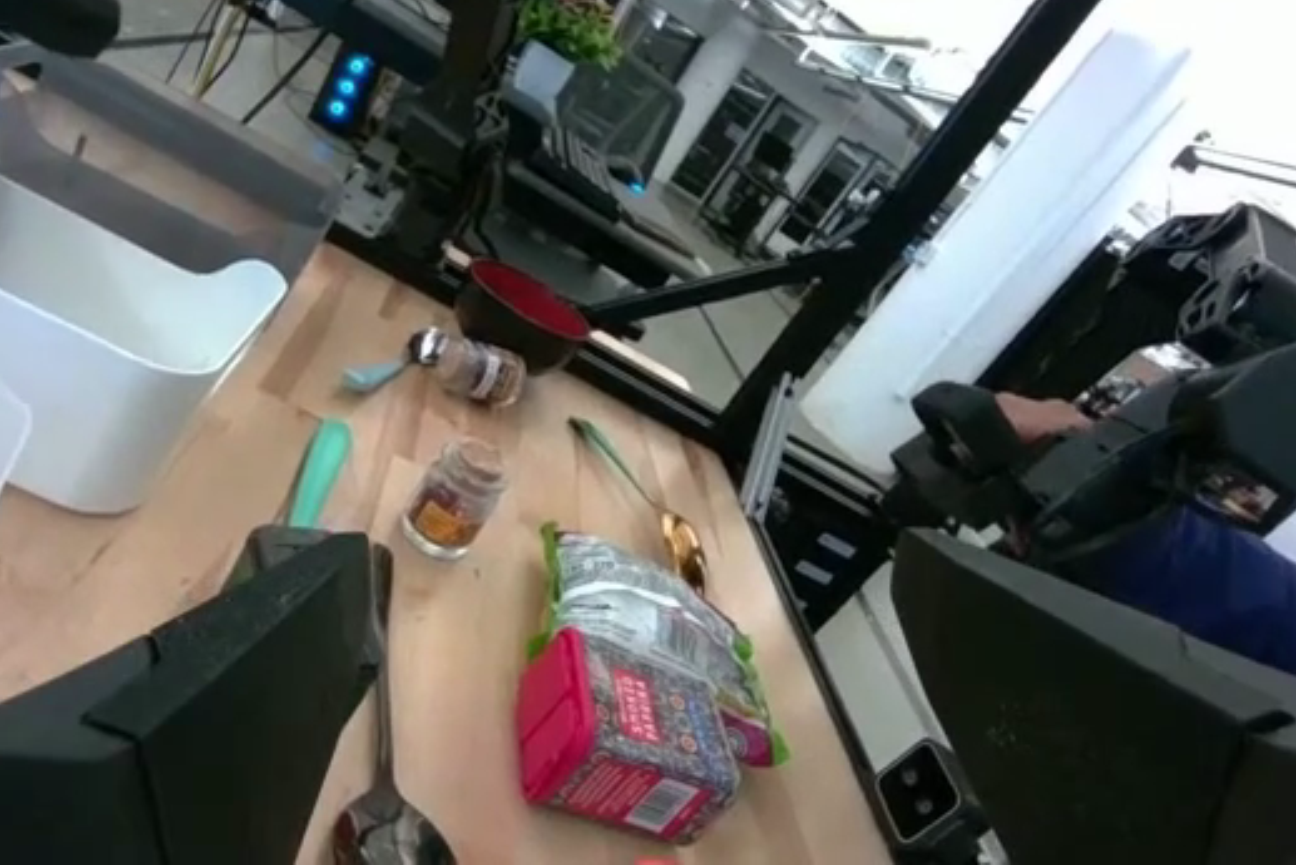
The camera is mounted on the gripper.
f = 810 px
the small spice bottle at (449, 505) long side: 7 centimetres.
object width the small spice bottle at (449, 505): 4 centimetres.
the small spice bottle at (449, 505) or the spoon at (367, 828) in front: The spoon.
